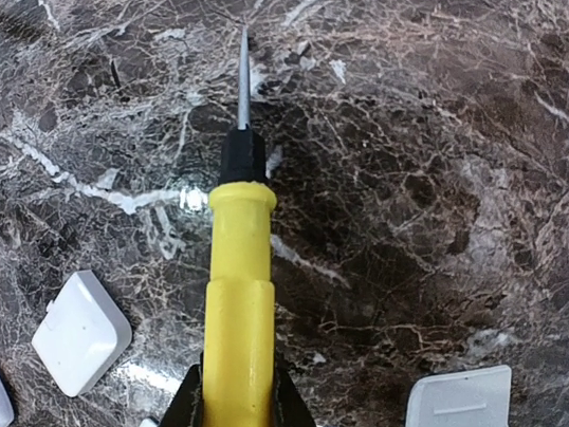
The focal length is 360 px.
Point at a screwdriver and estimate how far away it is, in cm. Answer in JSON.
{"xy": [238, 365], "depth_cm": 7.6}
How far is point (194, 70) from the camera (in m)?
0.137
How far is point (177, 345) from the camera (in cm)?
12.8
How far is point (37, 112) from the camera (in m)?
0.176
